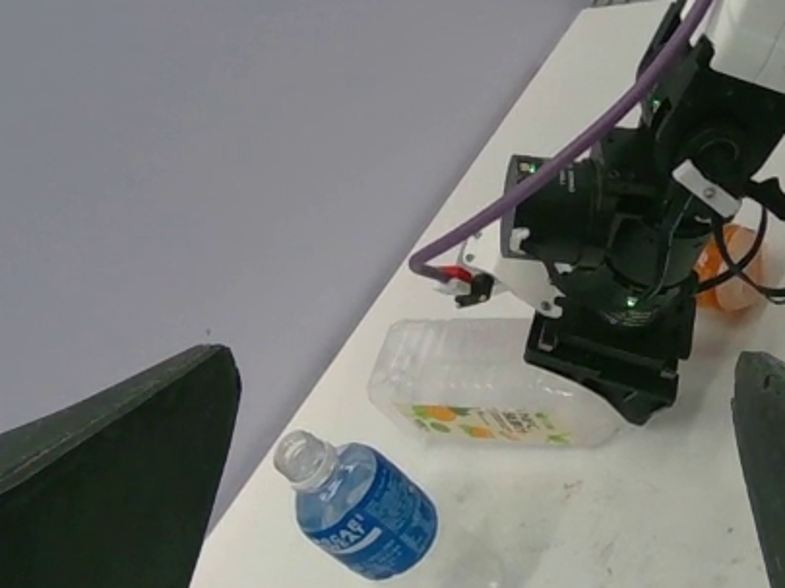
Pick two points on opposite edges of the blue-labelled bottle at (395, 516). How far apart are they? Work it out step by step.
Actual span ≈ 6.2 cm
Endpoints: (355, 571), (418, 487)
Span in pixels = sqrt((418 - 355)^2 + (571 - 487)^2) = 105 px
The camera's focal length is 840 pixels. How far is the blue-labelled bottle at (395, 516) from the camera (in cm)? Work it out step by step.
Depth = focal length * actual span / span in pixels = 840 * 6.2 / 105 = 49.6 cm
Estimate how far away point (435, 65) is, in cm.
93.3
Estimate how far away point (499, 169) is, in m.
0.942
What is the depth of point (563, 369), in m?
0.543
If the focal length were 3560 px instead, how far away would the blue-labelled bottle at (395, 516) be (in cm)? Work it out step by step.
Depth = focal length * actual span / span in pixels = 3560 * 6.2 / 105 = 210.2 cm
